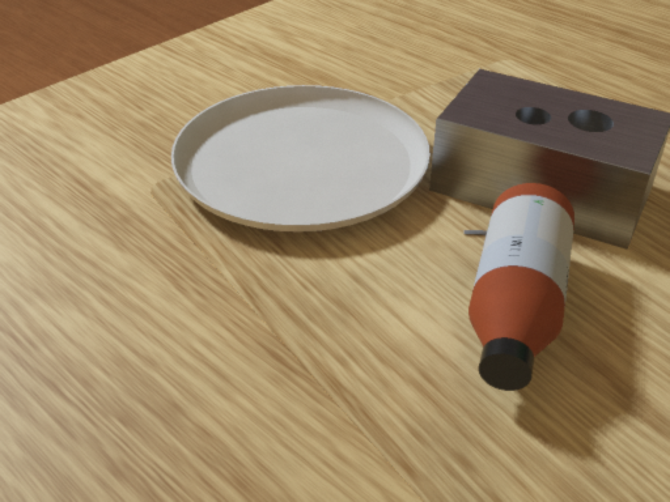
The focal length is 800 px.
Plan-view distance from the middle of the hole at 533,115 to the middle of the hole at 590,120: 4.2 centimeters
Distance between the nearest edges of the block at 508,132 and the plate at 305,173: 0.4 centimeters
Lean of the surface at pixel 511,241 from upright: 67 deg
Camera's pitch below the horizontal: 40 deg
